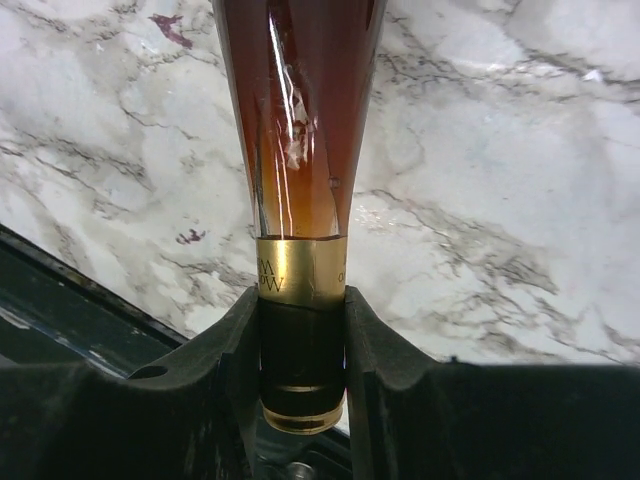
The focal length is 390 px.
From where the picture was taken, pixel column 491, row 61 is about 8.0 in away.
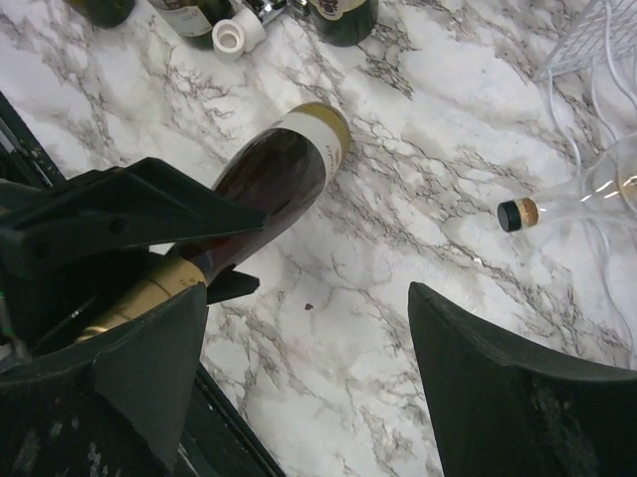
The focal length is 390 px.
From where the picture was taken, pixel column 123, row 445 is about 3.4 in away.
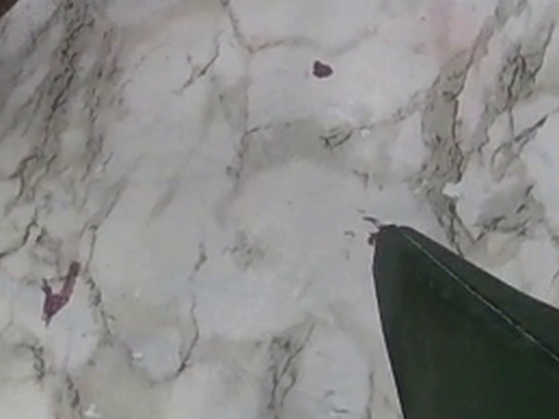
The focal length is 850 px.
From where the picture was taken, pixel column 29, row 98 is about 15.2 in away.
